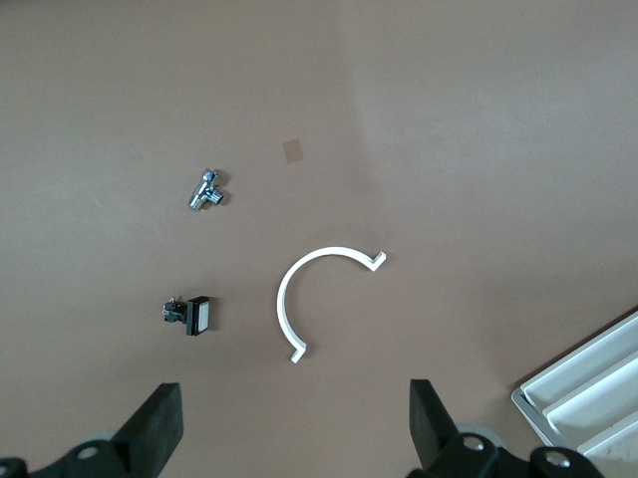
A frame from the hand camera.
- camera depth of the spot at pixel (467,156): 52.4 centimetres
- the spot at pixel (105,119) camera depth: 54.2 centimetres
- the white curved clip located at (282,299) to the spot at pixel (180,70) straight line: 34.8 centimetres
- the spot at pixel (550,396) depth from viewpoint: 52.7 centimetres
